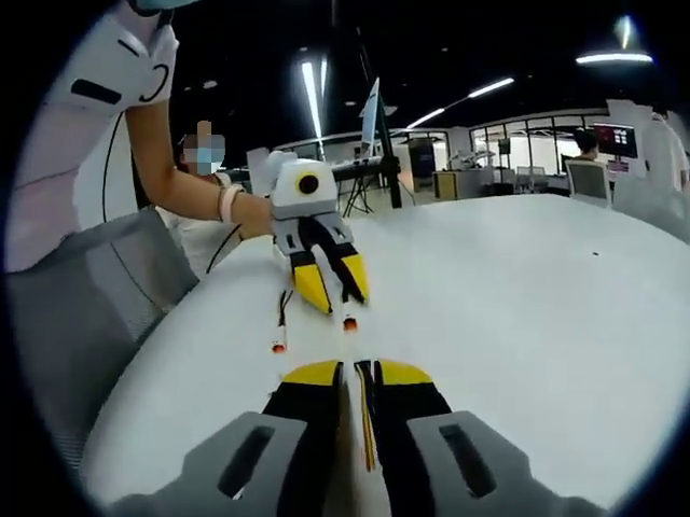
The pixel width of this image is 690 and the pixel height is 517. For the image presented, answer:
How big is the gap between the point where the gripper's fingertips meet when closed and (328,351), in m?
0.040

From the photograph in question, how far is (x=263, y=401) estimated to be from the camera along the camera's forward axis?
11.4cm

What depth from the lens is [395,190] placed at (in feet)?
2.483

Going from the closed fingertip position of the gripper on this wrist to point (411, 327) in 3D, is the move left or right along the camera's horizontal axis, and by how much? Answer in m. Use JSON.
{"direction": "right", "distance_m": 0.033}

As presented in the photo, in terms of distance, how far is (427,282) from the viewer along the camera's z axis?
0.733 feet

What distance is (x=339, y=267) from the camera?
218 millimetres

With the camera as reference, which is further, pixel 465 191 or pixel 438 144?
pixel 438 144

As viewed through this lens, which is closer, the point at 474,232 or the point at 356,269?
the point at 356,269

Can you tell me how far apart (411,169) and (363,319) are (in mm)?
5693

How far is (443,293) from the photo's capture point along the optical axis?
0.654 feet

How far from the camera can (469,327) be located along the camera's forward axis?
5.83 inches

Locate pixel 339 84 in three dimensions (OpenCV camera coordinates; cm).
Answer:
(-22.5, -308.3, 303.6)

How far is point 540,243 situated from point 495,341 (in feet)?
0.794

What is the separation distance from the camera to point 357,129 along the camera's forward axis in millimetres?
5207

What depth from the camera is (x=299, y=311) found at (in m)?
0.210

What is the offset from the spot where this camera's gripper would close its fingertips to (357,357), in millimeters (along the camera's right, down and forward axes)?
(-8, 8, 17)

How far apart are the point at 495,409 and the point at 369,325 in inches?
4.51

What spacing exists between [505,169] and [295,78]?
4445mm

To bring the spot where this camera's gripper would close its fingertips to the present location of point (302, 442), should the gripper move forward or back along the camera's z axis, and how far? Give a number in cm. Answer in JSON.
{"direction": "back", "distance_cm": 7.9}

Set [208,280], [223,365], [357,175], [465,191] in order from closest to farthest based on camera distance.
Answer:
1. [223,365]
2. [208,280]
3. [357,175]
4. [465,191]

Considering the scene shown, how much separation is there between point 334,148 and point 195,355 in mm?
5965

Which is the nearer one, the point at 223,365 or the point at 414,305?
the point at 223,365

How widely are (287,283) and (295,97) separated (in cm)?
421.4

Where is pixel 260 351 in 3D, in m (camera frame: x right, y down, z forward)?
(-0.073, 0.070, 0.161)

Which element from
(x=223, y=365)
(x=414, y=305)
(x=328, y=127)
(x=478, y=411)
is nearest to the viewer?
(x=478, y=411)

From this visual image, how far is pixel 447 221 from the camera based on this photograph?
43.8 cm

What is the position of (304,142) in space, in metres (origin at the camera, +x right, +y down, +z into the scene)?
(-1.254, -3.180, 5.323)
